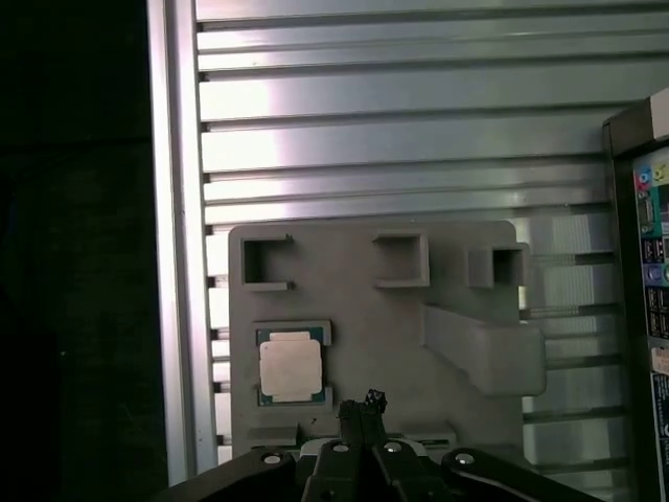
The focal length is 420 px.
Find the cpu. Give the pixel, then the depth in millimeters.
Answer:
[290, 365], 293 millimeters

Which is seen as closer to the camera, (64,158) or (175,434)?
(175,434)

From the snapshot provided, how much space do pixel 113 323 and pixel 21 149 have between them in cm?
54.0

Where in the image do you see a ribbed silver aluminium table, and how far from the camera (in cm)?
[365, 124], 32.1 cm

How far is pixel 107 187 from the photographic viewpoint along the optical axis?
1.147m

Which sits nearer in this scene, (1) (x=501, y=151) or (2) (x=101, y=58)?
(1) (x=501, y=151)

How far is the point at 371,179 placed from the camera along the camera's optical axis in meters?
0.321

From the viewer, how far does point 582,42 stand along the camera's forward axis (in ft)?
1.069

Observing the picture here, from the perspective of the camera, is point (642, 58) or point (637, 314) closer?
point (637, 314)

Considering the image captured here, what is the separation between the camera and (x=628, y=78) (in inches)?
12.81

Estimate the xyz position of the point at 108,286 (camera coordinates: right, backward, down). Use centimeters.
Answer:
(-62.4, -114.2, 8.1)

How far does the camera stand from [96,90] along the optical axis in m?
1.141

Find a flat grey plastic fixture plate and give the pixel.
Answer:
(345,293)

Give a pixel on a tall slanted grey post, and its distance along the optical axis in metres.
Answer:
(482, 350), 0.174 metres

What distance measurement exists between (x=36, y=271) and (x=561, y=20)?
4.340 feet

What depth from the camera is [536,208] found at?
1.057ft

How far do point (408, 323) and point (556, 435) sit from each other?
0.482 ft

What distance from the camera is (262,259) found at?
1.024 ft

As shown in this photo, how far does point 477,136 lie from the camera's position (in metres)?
0.322

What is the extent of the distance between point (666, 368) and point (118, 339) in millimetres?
1194

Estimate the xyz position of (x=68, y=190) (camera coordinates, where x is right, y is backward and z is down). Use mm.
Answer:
(-742, -1150, -184)
